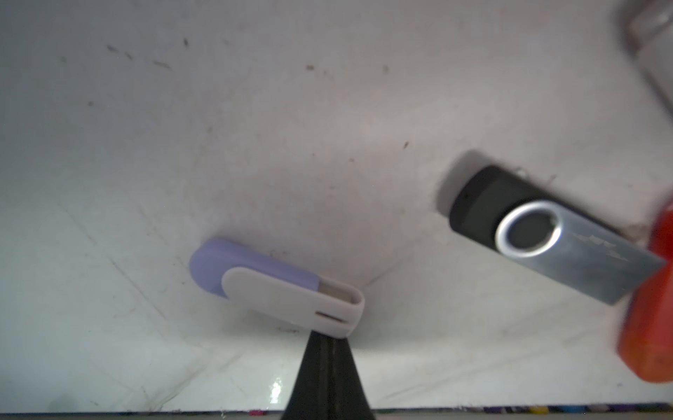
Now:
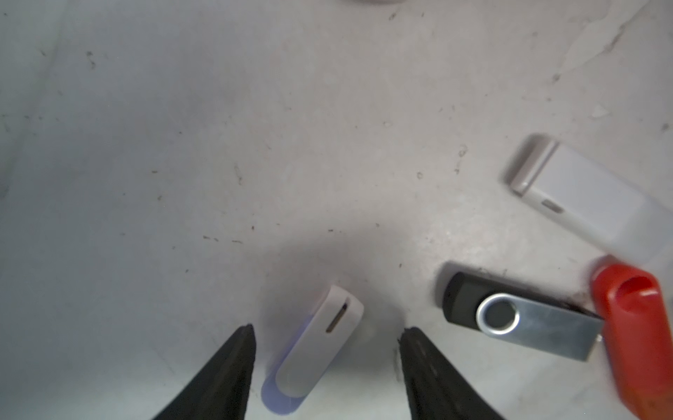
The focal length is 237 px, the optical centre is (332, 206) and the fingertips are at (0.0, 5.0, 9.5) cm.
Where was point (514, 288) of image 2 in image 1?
[560, 200]
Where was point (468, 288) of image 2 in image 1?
[498, 189]
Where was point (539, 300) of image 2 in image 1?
[594, 221]
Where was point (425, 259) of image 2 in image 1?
[444, 141]
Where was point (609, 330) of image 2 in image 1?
[662, 274]
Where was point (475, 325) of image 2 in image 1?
[490, 241]
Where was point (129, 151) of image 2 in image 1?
out of view
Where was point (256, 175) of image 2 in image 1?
out of view
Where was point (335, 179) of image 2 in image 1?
out of view
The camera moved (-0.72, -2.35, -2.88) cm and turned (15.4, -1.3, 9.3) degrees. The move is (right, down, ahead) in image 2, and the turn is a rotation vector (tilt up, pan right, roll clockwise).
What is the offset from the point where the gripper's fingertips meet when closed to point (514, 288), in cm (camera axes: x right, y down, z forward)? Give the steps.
In image 1: (560, 200)
Lens distortion: small, but non-square pixels can throw off triangulation
Depth ≈ 8.8 cm
Right of the camera = (x - centre x) × depth / focal length = (514 - 332) × 8.8 / 237 = 6.8 cm
Down from the camera = (y - centre y) × depth / focal length = (288 - 206) × 8.8 / 237 = 3.0 cm
Offset = (right, down, depth) - fingertips = (6.8, 3.0, 8.8) - (0.0, 5.0, 9.5) = (6.8, -2.0, -0.7) cm
Would closing now pinch that exact spot? no
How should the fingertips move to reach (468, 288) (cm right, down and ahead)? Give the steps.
In image 1: (498, 189)
Lens distortion: small, but non-square pixels can throw off triangulation
Depth ≈ 8.7 cm
Right of the camera ≈ 5.0 cm
Down from the camera ≈ 2.8 cm
Offset = (right, down, depth) - fingertips = (5.0, 2.8, 8.7) - (0.0, 5.0, 9.5) = (5.0, -2.2, -0.8) cm
Would closing now pinch that exact spot? no
